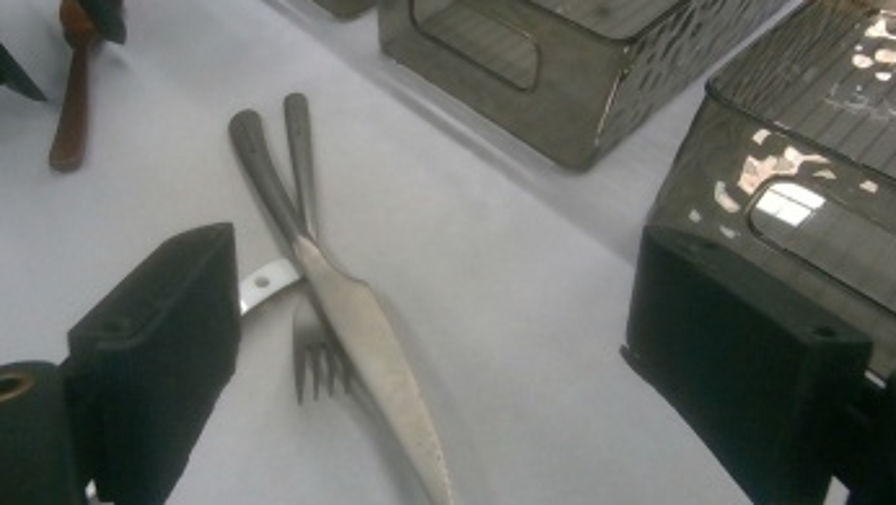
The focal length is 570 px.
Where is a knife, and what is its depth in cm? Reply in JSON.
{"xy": [343, 296], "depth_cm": 22.4}
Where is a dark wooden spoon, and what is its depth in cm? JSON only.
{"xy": [78, 32], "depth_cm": 35.7}
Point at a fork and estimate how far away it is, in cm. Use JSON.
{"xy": [319, 356], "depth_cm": 22.0}
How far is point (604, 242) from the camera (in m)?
0.25
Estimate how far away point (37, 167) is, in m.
0.30
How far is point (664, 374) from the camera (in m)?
0.09
